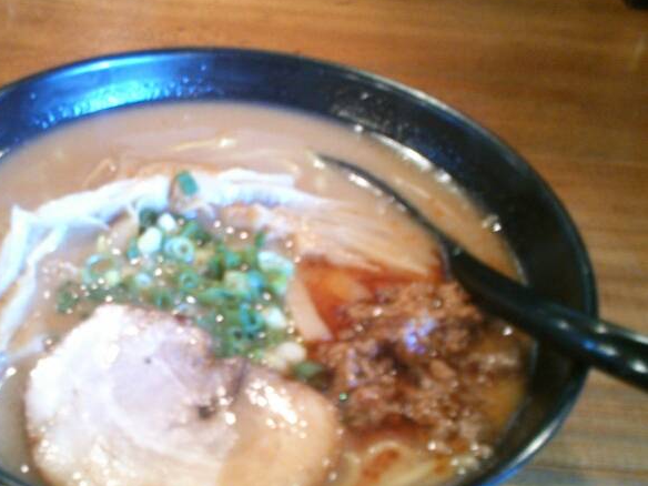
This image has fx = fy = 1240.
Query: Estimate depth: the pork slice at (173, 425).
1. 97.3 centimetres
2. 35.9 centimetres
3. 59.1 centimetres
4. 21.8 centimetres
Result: 2
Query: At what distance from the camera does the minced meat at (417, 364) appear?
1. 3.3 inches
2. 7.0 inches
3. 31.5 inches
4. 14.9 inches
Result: 4
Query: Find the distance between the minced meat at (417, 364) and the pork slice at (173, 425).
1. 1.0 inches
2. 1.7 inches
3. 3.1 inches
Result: 3
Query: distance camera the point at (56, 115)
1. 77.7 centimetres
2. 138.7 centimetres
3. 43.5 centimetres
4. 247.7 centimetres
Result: 3
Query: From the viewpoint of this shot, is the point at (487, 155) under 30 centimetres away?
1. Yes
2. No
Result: 2
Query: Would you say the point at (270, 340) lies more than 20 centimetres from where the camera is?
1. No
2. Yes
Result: 2
